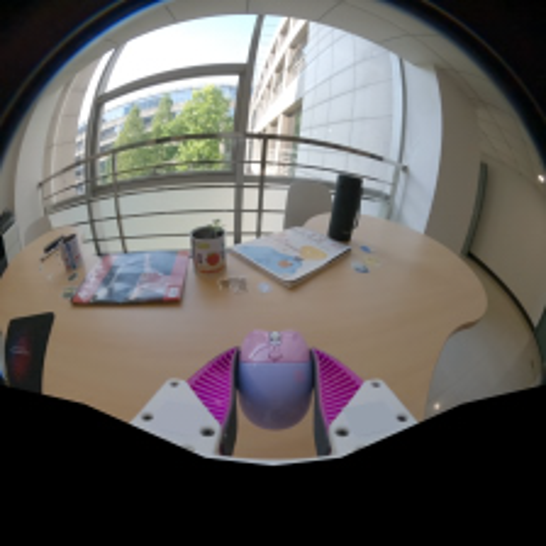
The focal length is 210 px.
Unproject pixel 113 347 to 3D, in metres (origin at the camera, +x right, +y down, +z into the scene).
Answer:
(-0.244, 0.115, 0.240)

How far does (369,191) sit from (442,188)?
79.3cm

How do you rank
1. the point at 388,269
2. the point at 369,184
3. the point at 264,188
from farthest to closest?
the point at 369,184, the point at 264,188, the point at 388,269

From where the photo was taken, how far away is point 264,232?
1.840m

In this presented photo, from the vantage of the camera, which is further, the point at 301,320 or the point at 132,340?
the point at 301,320

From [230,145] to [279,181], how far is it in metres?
0.517

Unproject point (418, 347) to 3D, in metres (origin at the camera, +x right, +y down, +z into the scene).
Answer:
(0.257, 0.133, 0.295)

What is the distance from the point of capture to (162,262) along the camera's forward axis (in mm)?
451

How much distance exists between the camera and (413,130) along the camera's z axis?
1.357 meters

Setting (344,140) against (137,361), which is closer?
(137,361)

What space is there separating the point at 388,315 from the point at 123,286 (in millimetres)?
536

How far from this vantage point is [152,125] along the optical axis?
1.207 m

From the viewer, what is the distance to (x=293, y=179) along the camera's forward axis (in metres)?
1.680

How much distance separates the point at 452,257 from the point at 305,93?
89.02 inches

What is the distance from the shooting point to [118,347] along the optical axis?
0.242m

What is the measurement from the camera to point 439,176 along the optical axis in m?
1.226

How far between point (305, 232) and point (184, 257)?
1.244 feet

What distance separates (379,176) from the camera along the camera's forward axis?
5.940 feet

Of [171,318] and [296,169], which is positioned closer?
[171,318]

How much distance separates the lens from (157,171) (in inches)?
57.37

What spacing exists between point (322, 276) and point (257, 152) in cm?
143.0

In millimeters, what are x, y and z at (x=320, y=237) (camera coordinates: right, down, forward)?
(147, -108, 648)

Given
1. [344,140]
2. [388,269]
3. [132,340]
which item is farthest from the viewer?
[344,140]
